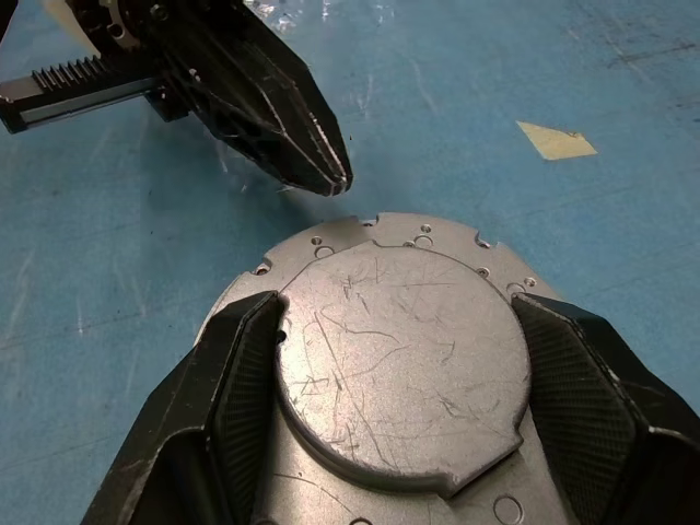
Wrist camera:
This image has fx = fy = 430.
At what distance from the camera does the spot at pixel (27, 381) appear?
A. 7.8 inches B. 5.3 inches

B

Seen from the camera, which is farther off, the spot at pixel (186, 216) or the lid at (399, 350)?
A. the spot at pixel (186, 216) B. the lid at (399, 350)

A

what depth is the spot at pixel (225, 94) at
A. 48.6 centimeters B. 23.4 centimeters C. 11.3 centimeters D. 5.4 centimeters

C

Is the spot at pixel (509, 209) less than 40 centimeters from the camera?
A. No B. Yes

B

